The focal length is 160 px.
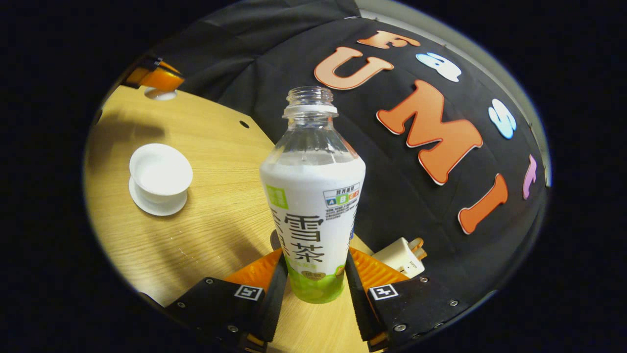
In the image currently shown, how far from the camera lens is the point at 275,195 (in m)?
0.074

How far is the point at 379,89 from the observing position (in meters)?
0.420

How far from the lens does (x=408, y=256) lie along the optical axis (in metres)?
0.280

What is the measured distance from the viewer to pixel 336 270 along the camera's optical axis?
99 millimetres

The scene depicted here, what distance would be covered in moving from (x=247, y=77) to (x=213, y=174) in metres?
0.653

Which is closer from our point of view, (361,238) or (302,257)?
(302,257)

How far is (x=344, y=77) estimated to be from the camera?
0.463 m

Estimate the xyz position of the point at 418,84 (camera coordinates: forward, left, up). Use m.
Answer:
(0.351, -0.358, 0.375)

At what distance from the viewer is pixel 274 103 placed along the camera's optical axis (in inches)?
23.71

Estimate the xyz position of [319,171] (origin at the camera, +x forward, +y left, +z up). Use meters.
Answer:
(0.065, -0.002, 0.004)

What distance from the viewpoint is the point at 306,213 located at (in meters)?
0.072

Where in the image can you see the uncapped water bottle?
(312, 205)

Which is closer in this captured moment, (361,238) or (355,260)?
(355,260)

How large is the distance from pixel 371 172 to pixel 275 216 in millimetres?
430

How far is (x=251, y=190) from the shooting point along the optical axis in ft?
1.011

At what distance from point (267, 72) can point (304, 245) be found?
801 mm

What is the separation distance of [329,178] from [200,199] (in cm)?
23.5

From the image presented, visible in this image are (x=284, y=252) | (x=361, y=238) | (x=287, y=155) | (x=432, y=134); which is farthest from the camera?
(x=361, y=238)
